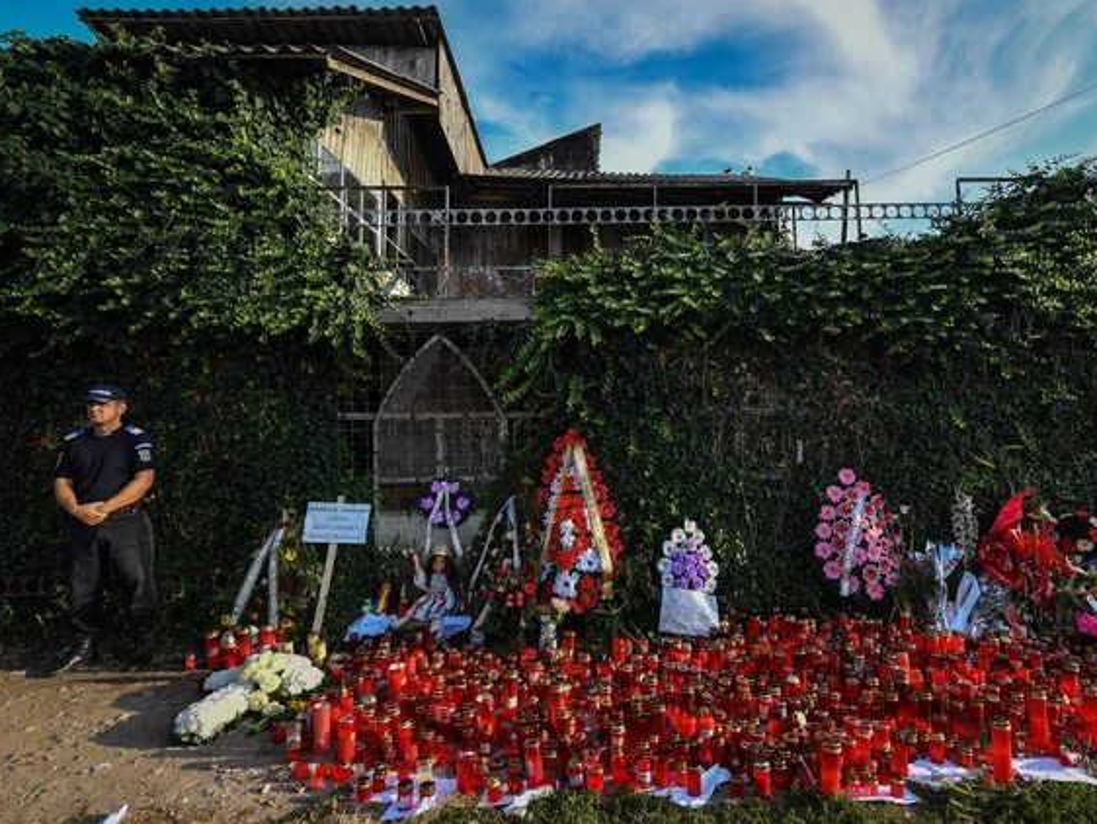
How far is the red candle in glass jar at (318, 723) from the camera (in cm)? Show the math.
Edges: (320, 697), (320, 755)
Actual span ≈ 33.2 cm
Apparent span = 755 − 697 = 58 px
Focal length ≈ 700 px
Depth = focal length × actual span / apparent span = 700 × 33.2 / 58 = 400.7 cm
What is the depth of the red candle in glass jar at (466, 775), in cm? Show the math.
Edges: (467, 750), (465, 794)
Actual span ≈ 22.5 cm
Apparent span = √((467 − 465)² + (794 − 750)²) = 44 px
Depth = focal length × actual span / apparent span = 700 × 22.5 / 44 = 358.0 cm
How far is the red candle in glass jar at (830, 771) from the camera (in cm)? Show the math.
Edges: (829, 739), (832, 796)
Actual span ≈ 27.4 cm
Apparent span = √((832 − 829)² + (796 − 739)²) = 57 px
Depth = focal length × actual span / apparent span = 700 × 27.4 / 57 = 336.5 cm
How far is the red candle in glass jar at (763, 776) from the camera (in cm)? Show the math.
Edges: (762, 759), (762, 798)
Actual span ≈ 19.1 cm
Apparent span = 798 − 759 = 39 px
Depth = focal length × actual span / apparent span = 700 × 19.1 / 39 = 342.8 cm
